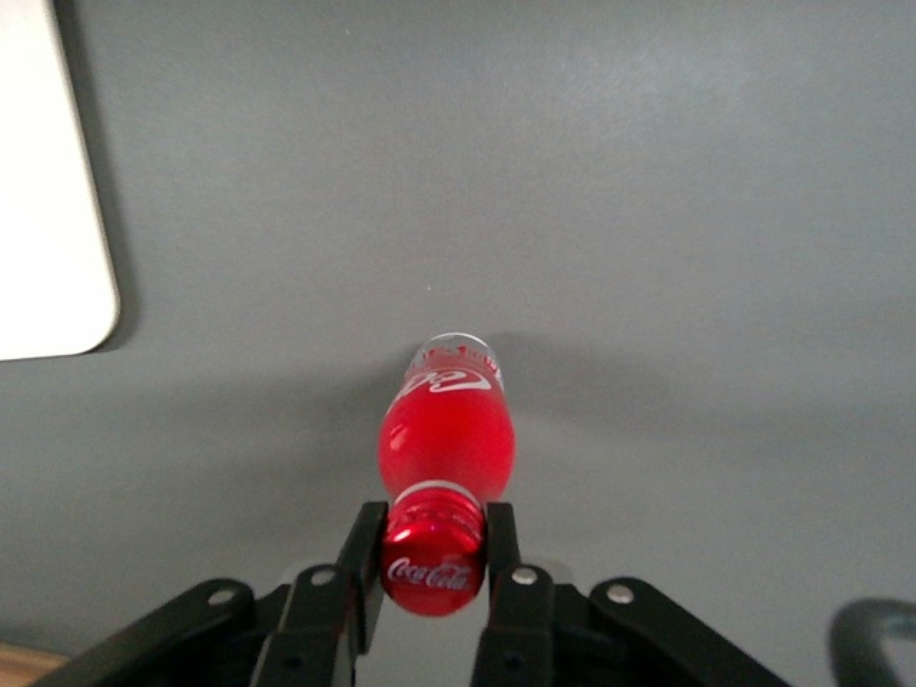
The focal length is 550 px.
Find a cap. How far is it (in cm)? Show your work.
Position in the image: (434, 557)
Endpoints: (432, 483), (432, 616)
Size in pixels = 616 − 483 = 133 px
Real size ≈ 3.2 cm
Distance = focal length × real size / size in pixels = 550 × 3.2 / 133 = 13.2 cm
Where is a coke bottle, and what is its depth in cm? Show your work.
Position in the image: (447, 440)
Endpoints: (381, 474), (510, 474)
Size in pixels = 510 − 381 = 129 px
Real size ≈ 4.3 cm
Distance = focal length × real size / size in pixels = 550 × 4.3 / 129 = 18.3 cm
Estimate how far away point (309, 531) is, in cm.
37.5
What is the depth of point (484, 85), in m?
0.316
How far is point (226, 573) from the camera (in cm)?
38.3
